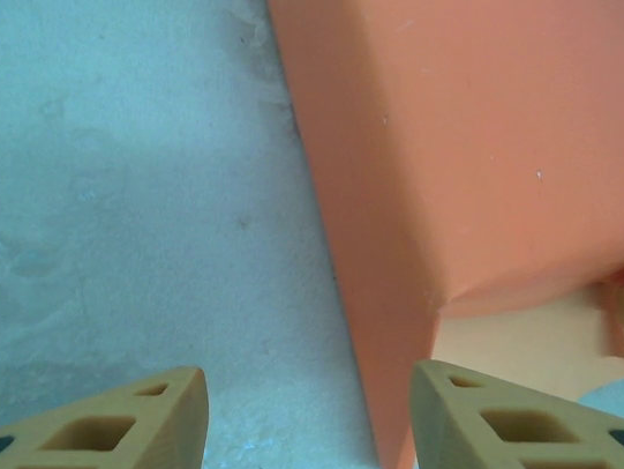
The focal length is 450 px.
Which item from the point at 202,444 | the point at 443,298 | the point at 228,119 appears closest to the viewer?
the point at 202,444

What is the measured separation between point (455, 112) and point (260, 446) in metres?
0.129

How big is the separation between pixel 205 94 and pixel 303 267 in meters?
0.081

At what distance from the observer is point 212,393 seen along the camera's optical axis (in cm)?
15.9

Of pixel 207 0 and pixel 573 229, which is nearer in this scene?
pixel 573 229

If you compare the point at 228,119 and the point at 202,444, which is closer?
the point at 202,444

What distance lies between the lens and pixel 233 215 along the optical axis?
17.5cm

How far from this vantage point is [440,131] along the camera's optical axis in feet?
0.411

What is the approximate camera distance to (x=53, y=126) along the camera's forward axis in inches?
6.28

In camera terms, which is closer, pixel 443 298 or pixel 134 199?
pixel 443 298

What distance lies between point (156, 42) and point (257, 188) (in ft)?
0.241

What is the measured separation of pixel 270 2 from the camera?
19.3 centimetres

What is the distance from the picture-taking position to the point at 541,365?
0.204 meters

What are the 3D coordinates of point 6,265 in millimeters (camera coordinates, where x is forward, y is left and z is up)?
(146, 102, -10)

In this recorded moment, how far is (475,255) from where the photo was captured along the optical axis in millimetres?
120

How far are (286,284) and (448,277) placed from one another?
0.245 ft

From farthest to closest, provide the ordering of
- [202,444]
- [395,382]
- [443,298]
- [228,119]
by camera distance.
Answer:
1. [228,119]
2. [395,382]
3. [443,298]
4. [202,444]

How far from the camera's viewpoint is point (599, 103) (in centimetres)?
14.7

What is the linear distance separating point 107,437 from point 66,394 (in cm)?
8.7

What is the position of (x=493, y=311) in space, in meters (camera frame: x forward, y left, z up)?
(0.186, -0.074, -0.031)

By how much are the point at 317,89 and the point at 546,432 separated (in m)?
0.130

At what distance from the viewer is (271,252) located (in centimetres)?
17.7

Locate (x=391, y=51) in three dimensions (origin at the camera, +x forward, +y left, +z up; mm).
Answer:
(127, -23, 52)
